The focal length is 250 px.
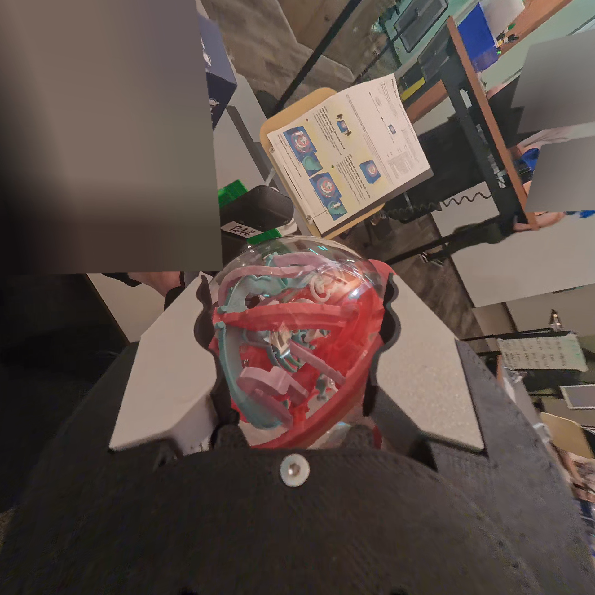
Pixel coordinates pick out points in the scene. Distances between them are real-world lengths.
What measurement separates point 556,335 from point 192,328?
6.053ft

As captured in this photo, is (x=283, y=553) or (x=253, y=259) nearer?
(x=283, y=553)

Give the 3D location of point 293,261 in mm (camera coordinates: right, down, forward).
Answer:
(-3, -22, 154)

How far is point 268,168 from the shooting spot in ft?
2.88

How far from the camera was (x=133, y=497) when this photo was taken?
0.150ft

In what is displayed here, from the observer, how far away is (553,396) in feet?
9.32

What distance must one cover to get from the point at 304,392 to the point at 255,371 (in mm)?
29

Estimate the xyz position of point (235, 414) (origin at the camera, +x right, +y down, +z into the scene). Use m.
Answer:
(-0.033, 0.062, 0.133)

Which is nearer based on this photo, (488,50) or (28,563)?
(28,563)

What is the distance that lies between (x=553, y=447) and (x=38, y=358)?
11.748ft

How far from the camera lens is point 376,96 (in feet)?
2.23

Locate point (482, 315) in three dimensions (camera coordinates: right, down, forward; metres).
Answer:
(3.611, 0.361, 4.885)

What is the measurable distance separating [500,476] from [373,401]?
3.0 cm

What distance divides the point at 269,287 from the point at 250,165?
81.1 cm

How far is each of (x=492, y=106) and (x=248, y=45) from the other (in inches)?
81.95

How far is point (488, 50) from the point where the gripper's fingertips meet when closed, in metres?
1.94

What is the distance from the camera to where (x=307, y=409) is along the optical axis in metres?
0.13

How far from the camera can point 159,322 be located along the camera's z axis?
9.3 cm

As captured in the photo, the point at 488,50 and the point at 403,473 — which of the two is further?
the point at 488,50

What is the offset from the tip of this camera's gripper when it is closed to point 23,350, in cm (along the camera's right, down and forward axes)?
(-47.1, 10.7, 27.6)

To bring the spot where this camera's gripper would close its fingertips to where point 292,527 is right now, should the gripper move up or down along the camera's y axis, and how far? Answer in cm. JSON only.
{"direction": "down", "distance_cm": 5.4}

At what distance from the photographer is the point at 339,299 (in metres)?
0.14

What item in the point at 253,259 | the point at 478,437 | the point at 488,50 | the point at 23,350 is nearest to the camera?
the point at 478,437

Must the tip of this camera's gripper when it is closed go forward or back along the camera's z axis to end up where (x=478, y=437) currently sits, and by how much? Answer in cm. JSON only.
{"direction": "back", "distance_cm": 9.3}

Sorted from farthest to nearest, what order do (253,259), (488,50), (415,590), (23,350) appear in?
(488,50), (23,350), (253,259), (415,590)

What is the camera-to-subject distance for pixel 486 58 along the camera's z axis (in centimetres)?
134.2

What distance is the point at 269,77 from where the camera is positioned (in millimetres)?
2300
